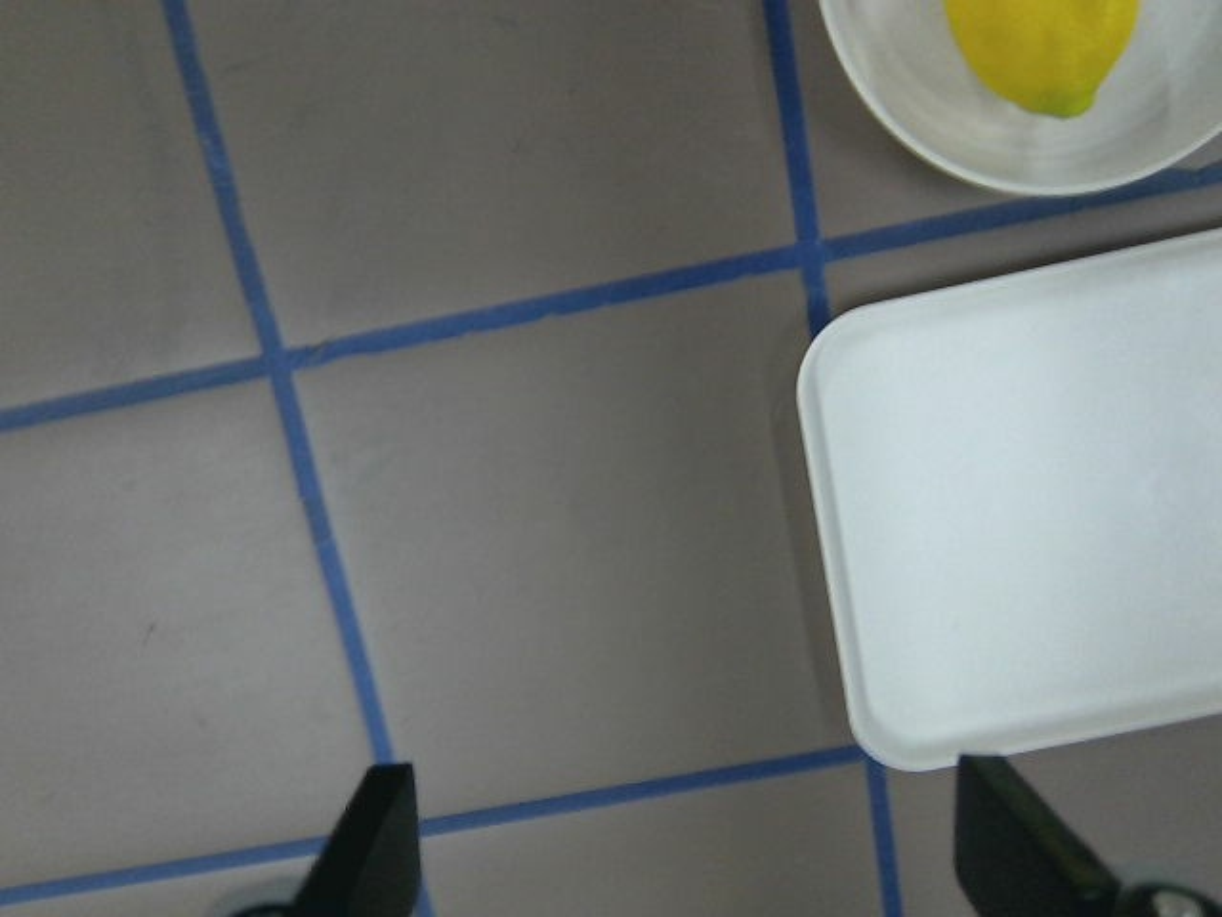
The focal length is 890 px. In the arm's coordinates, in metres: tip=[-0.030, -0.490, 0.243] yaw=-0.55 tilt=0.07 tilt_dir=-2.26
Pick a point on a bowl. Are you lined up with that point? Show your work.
Bowl: at (1156, 109)
Going straight down, the gripper lands at: (647, 488)
Offset right in the image ≈ 0.208 m
Offset up in the image ≈ 0.154 m
Image right, in the arm's axes = (cos(yaw), sin(yaw)) = (cos(-0.55), sin(-0.55)) = (0.853, -0.523)
Image up, in the arm's axes = (-sin(yaw), cos(yaw)) = (0.523, 0.853)
Move = offset right × image right + offset up × image up = 0.208 × (0.853, -0.523) + 0.154 × (0.523, 0.853) = (0.258, 0.023) m
Target = tip + move = (-0.030, -0.490) + (0.258, 0.023) = (0.228, -0.467) m
Distance to move = √(0.258² + 0.023²) = 0.259 m
Lined up (within 0.02 m)? 0.259 ≥ 0.02, so no
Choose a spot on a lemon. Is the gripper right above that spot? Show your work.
Lemon: at (1045, 56)
Going straight down, the gripper lands at: (647, 488)
Offset right in the image ≈ 0.142 m
Offset up in the image ≈ 0.166 m
Image right, in the arm's axes = (cos(yaw), sin(yaw)) = (cos(-0.55), sin(-0.55)) = (0.853, -0.523)
Image up, in the arm's axes = (-sin(yaw), cos(yaw)) = (0.523, 0.853)
Move = offset right × image right + offset up × image up = 0.142 × (0.853, -0.523) + 0.166 × (0.523, 0.853) = (0.208, 0.067) m
Target = tip + move = (-0.030, -0.490) + (0.208, 0.067) = (0.178, -0.423) m
Distance to move = √(0.208² + 0.067²) = 0.219 m
Lined up (within 0.02 m)? 0.219 ≥ 0.02, so no
